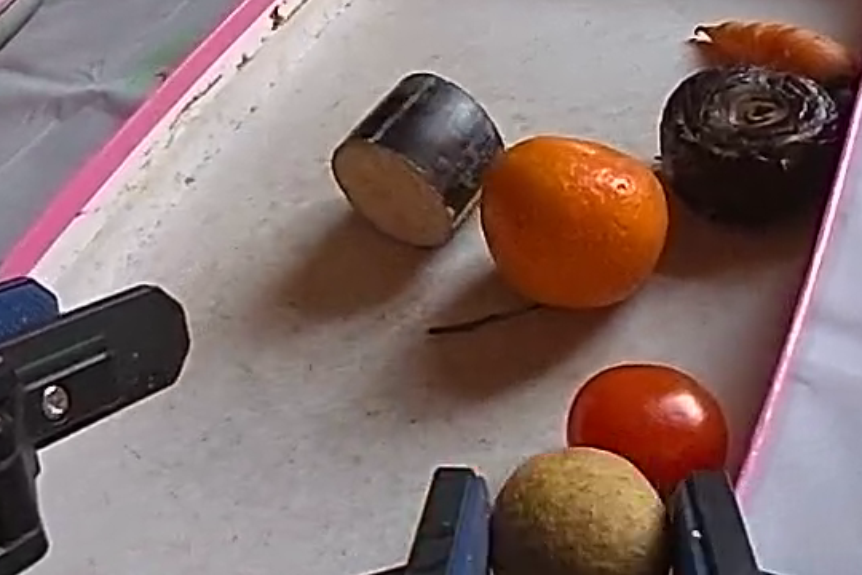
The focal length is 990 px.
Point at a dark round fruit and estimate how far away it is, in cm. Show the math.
Position in the image: (746, 138)
Edge pixels: (660, 130), (836, 163)
Size in the image = sqrt((836 - 660)^2 + (163 - 130)^2) = 179 px
Actual size ≈ 4.1 cm
Depth = focal length * actual size / size in the image = 990 * 4.1 / 179 = 22.7 cm
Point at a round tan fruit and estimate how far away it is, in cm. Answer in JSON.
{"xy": [578, 519], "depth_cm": 11.4}
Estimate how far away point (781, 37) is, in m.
0.252
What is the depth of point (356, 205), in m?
0.243
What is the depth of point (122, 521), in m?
0.200
